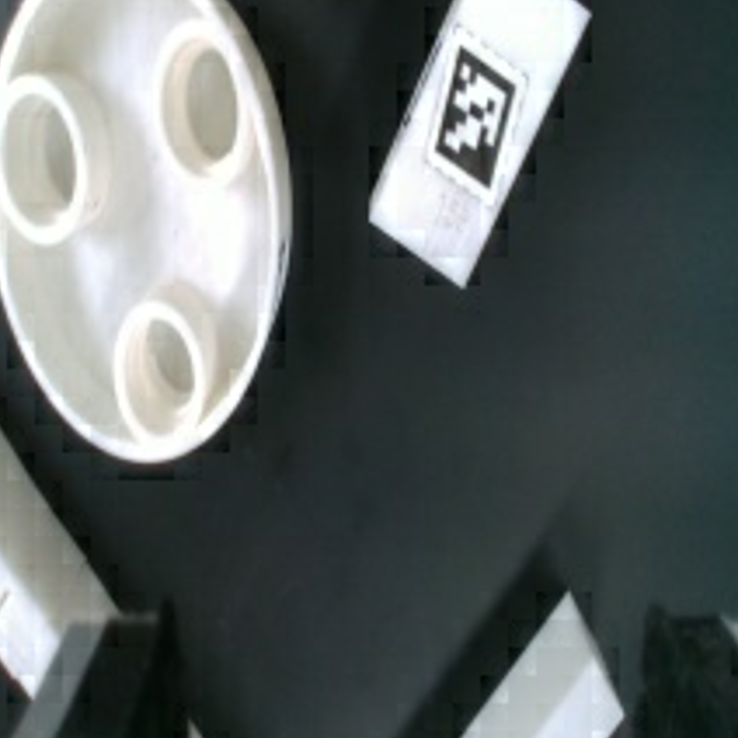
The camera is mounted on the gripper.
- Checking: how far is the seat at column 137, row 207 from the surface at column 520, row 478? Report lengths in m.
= 0.17
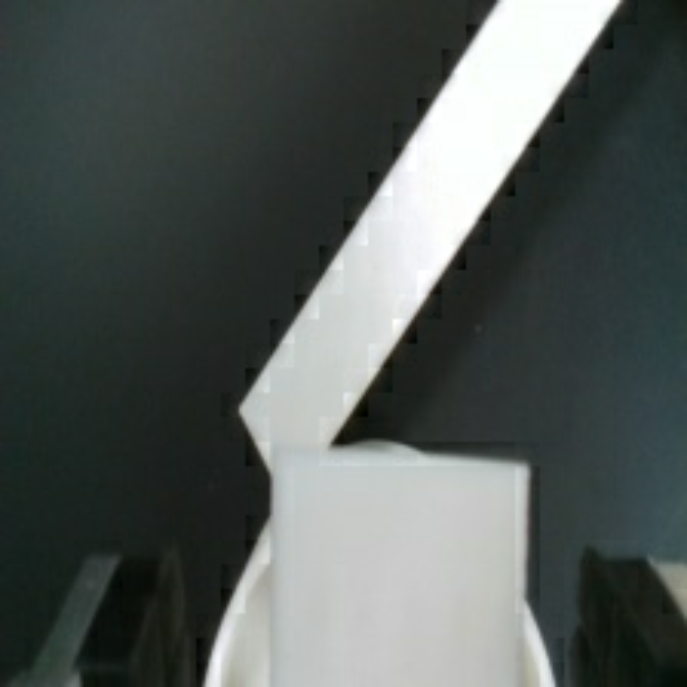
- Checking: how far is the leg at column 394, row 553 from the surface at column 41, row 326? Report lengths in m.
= 0.14
